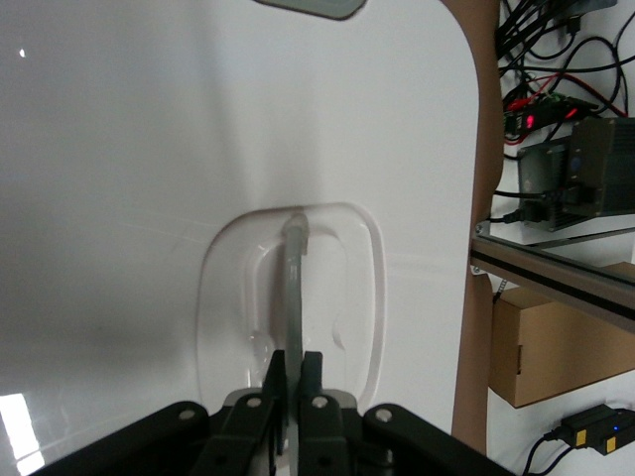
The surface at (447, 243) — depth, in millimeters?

Somewhere near 232 mm.

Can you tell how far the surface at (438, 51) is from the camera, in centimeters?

The surface at (438, 51) sits about 20.3 cm away.

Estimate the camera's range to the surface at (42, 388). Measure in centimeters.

Around 16.5 cm.

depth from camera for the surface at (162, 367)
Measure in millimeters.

180 mm.

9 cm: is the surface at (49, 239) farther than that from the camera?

Yes.

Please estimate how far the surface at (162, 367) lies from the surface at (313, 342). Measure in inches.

Best guess: 2.9 in.

